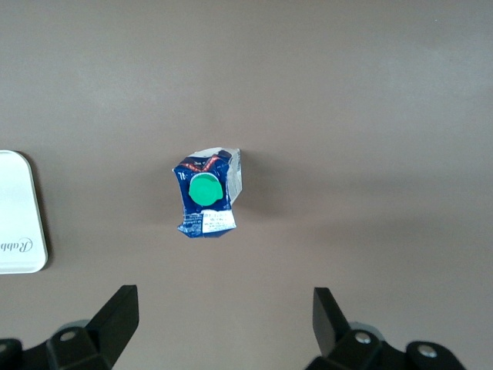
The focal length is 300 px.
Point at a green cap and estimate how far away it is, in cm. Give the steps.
Pixel: (206, 189)
Endpoints: (195, 174), (213, 202)
Size in the image = √((213 - 195)² + (202 - 174)²) = 33 px
Real size ≈ 3.3 cm
Distance = focal length × real size / size in the image = 300 × 3.3 / 33 = 30.0 cm
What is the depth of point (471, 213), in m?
0.502
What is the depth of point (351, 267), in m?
0.528
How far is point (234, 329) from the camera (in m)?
0.561
